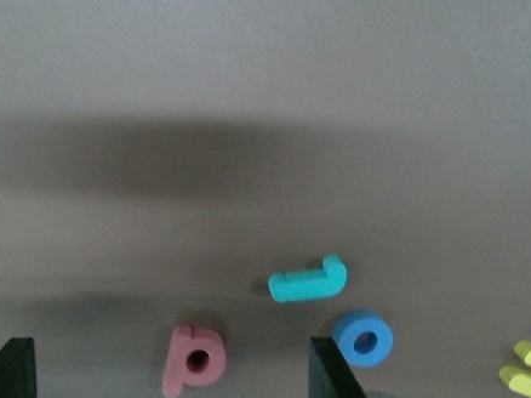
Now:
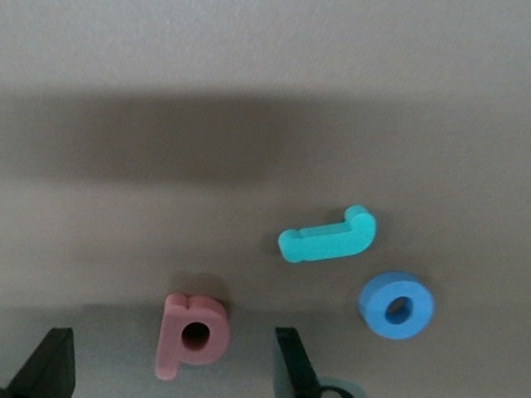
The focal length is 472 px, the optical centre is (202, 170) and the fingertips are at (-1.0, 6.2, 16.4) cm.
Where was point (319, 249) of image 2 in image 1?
[301, 291]
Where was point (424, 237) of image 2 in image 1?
[387, 282]
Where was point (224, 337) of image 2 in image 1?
[222, 363]
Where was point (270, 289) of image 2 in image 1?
[259, 323]
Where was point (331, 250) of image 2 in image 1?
[310, 293]
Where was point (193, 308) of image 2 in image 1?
[196, 338]
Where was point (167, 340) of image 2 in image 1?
[174, 364]
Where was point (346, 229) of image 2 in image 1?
[323, 276]
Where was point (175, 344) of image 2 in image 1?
[180, 368]
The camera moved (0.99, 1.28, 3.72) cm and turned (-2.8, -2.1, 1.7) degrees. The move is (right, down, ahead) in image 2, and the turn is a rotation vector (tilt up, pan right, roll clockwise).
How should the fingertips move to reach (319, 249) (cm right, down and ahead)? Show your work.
Match in image 1: (301, 291)
Lens distortion: small
Corrected for the turn = (301, 291) rotated by (2.8, 2.1, -1.7) degrees = (321, 264)
Disparity in y = 264 - 249 = 15 px
Pixels from centre = 264 - 170 = 94 px
Depth = (focal length * move down - pixels from centre * move ahead) / disparity = (472 * 1.28 - 94 * 3.72) / 15 = (604.16 - 349.68) / 15 = 254.48 / 15 = 17.0 cm
Right of the camera = (x - centre x) * depth / focal length = (319 - 202) * 17.0 / 472 = 4.2 cm
Down from the camera = (y - centre y) * depth / focal length = (249 - 170) * 17.0 / 472 = 2.8 cm
Offset = (right, down, depth) - fingertips = (4.2, 2.8, 17.0) - (-1.0, 6.2, 16.4) = (5.2, -3.4, 0.6) cm
Between the fingers? no
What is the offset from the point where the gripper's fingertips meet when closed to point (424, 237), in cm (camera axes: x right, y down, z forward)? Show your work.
Match in image 1: (387, 282)
Lens distortion: small
Corrected for the turn = (387, 282) rotated by (2.8, 2.1, -1.7) degrees = (408, 254)
Disparity in y = 254 - 237 = 17 px
Pixels from centre = 254 - 170 = 84 px
Depth = (focal length * move down - pixels from centre * move ahead) / disparity = (472 * 1.28 - 84 * 3.72) / 17 = (604.16 - 312.48) / 17 = 291.68 / 17 = 17.2 cm
Right of the camera = (x - centre x) * depth / focal length = (424 - 202) * 17.2 / 472 = 8.1 cm
Down from the camera = (y - centre y) * depth / focal length = (237 - 170) * 17.2 / 472 = 2.4 cm
Offset = (right, down, depth) - fingertips = (8.1, 2.4, 17.2) - (-1.0, 6.2, 16.4) = (9.1, -3.8, 0.8) cm
Between the fingers? no
